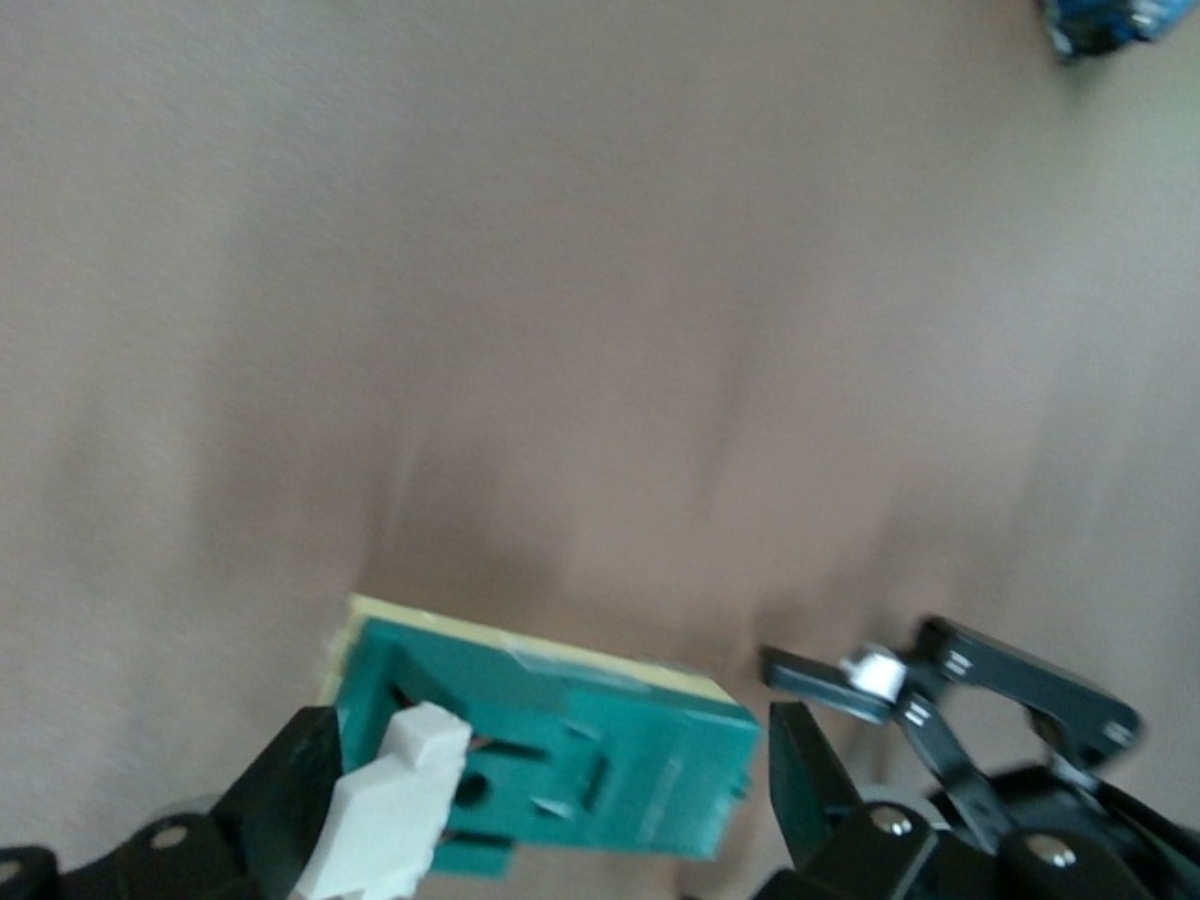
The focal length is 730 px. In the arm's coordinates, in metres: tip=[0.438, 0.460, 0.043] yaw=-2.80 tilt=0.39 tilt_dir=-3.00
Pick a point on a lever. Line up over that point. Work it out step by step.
Lever: at (396, 809)
Going straight down, the gripper lands at: (554, 712)
Error right in the picture ≈ -0.038 m
Error up in the picture ≈ 0.004 m
Picture right, in the arm's axes = (cos(yaw), sin(yaw)) = (cos(-2.80), sin(-2.80)) = (-0.942, -0.335)
Picture up, in the arm's axes = (-sin(yaw), cos(yaw)) = (0.335, -0.942)
Move = error right · picture right + error up · picture up = -0.038 · (-0.942, -0.335) + 0.004 · (0.335, -0.942) = (0.037, 0.009) m
Goal = tip + move = (0.438, 0.460) + (0.037, 0.009) = (0.475, 0.469) m
Length of the move = √(0.037² + 0.009²) = 0.038 m
Lined up before moving (within 0.02 m)? 0.038 ≥ 0.02, so no
